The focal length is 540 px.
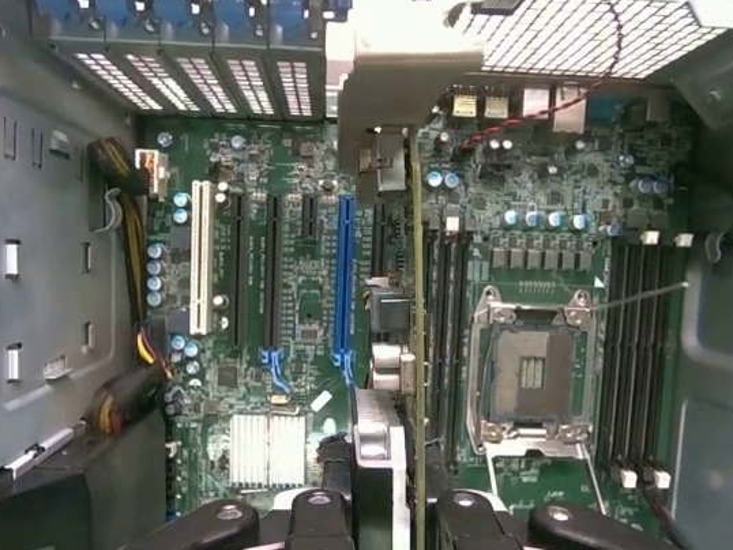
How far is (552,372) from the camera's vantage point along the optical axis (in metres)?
0.326

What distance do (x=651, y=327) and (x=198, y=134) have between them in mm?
296

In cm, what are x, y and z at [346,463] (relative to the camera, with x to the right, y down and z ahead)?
(-0.5, 4.8, 13.4)

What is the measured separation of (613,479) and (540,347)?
8.8cm

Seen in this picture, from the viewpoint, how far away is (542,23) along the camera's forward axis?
226 millimetres

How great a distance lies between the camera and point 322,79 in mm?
243

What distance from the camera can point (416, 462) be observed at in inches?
4.86

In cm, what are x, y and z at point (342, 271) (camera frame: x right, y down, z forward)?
(-1.4, -0.2, 31.4)

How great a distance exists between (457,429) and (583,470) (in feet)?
0.276

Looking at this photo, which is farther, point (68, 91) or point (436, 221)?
point (436, 221)

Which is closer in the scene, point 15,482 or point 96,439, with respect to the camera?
point 15,482

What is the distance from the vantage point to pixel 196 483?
12.29 inches

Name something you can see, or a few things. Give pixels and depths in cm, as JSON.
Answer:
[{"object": "green motherboard", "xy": [230, 375], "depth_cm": 31.3}, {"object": "thin dark gpu", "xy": [378, 434], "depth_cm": 12.8}]

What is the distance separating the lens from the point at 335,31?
0.207 metres

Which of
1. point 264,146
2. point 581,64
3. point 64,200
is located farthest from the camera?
point 264,146

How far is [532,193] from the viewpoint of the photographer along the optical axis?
0.324 metres

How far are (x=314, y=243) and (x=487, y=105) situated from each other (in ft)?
0.408

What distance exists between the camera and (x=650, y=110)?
0.302 metres
